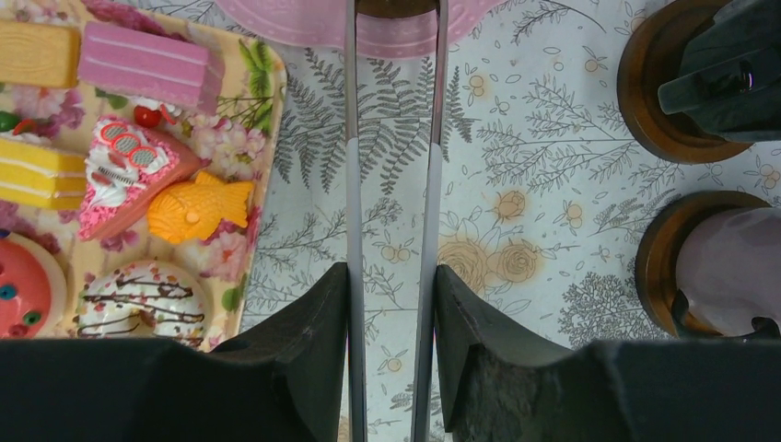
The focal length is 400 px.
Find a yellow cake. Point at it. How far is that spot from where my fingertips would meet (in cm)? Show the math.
Where the fingertips would meet: pixel (392, 274), depth ≈ 14.9 cm
Yellow cake: pixel (41, 170), depth ≈ 21.3 cm
Forward = object depth - fingertip depth = 21.3 - 14.9 = 6.4 cm
Right of the fingertips ≈ -18.9 cm
Down from the fingertips ≈ -4.8 cm
Distance = √(forward² + right² + down²) = √(6.4² + (-18.9)² + (-4.8)²) = 20.5 cm
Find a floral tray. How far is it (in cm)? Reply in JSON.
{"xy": [231, 138], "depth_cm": 24.7}
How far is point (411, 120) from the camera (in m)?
0.257
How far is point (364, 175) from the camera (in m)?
0.258
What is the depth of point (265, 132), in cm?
24.8
